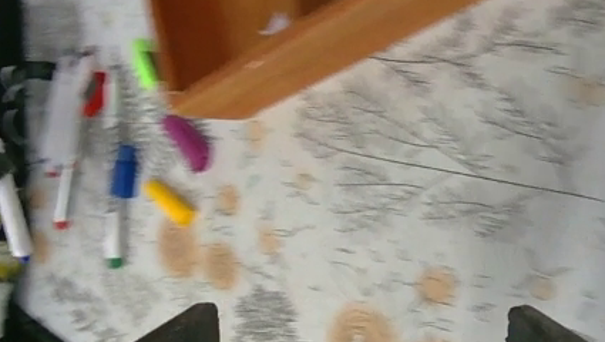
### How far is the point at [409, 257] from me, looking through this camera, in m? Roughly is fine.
0.27 metres

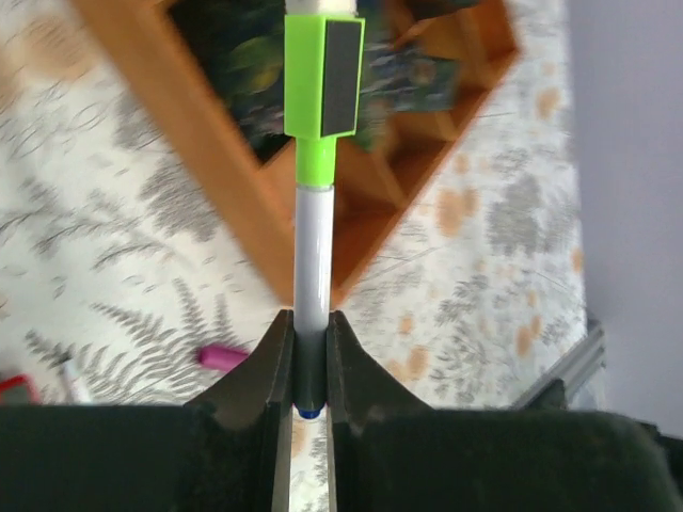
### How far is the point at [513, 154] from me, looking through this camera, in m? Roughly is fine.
0.54 metres

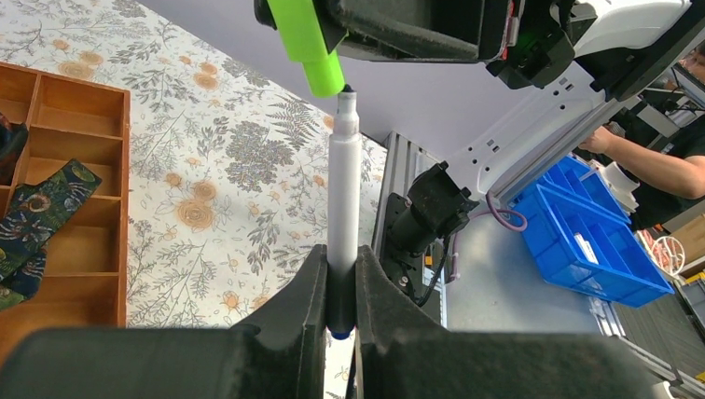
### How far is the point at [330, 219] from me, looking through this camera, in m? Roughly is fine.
0.12 metres

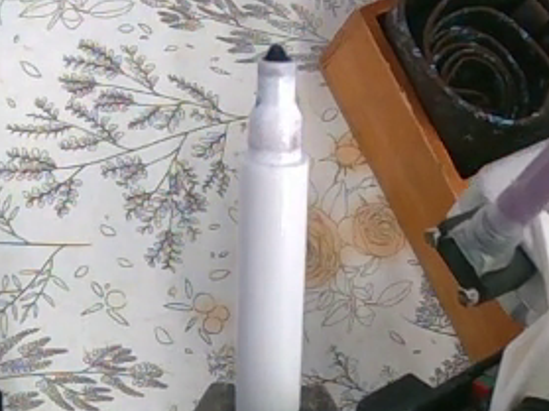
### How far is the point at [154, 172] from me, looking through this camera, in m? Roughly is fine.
0.37 metres

